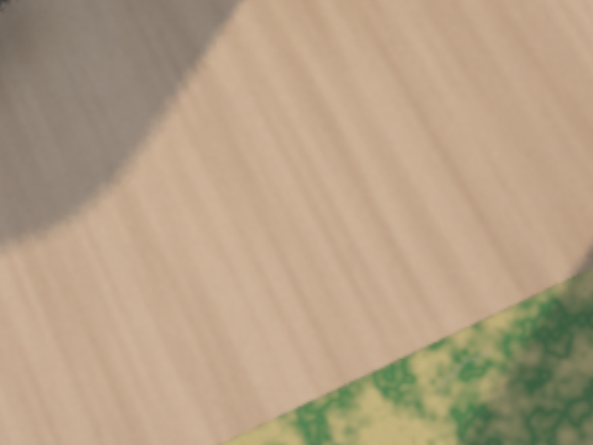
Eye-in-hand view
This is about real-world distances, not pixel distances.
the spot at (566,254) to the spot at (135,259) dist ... 8.8 cm
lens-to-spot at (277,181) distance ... 21.4 cm
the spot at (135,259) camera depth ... 21.2 cm
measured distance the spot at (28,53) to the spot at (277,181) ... 7.0 cm
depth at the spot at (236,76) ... 22.2 cm
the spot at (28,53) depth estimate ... 23.1 cm
